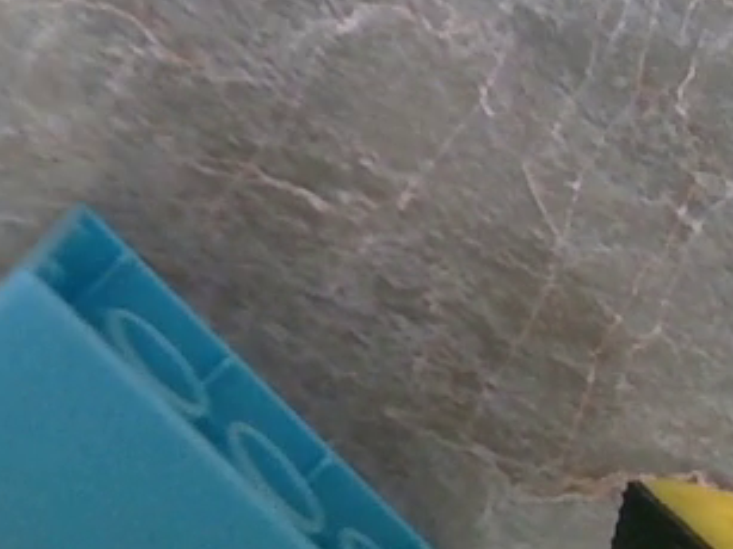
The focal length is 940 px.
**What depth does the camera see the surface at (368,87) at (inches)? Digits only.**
4.0

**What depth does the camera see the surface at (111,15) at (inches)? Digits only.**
3.7

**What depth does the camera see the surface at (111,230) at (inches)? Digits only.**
3.9

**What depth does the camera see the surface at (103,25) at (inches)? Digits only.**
3.7

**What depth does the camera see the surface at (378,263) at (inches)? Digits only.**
4.2

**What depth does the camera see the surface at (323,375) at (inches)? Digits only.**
4.2

